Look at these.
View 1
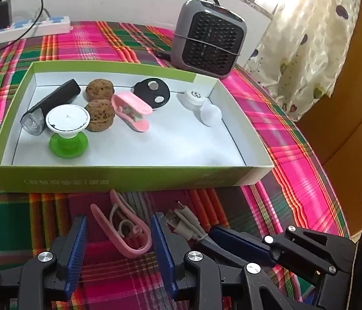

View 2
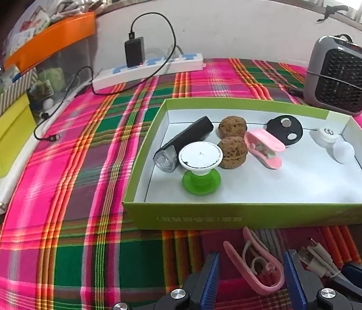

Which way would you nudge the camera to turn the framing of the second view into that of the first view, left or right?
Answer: right
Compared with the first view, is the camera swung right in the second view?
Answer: no
